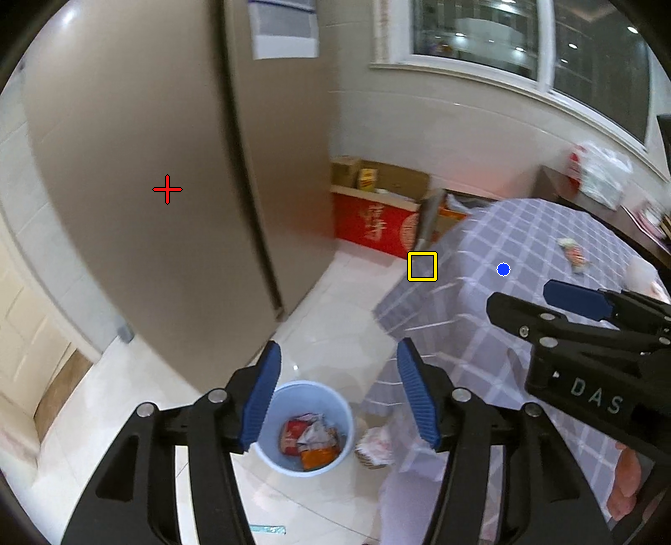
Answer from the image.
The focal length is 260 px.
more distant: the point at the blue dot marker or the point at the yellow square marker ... The point at the yellow square marker
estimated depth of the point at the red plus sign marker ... 421 mm
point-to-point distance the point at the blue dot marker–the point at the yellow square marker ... 163 mm
